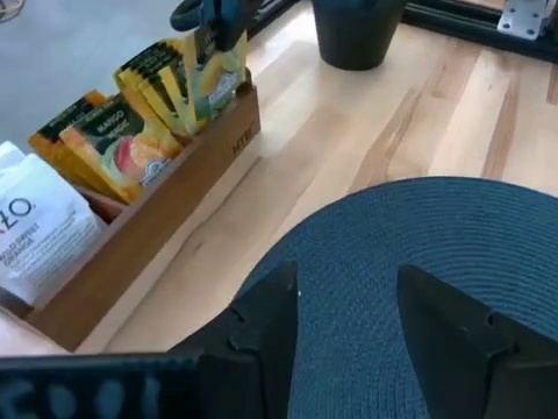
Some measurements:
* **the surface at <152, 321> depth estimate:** 25.5cm
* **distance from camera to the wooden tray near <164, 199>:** 27.8cm
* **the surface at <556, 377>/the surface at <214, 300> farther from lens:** The surface at <214, 300>
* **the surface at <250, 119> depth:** 34.4cm
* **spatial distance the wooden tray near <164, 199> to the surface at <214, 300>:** 8.0cm
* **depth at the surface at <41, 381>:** 3.7cm
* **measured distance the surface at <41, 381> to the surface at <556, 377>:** 5.8cm
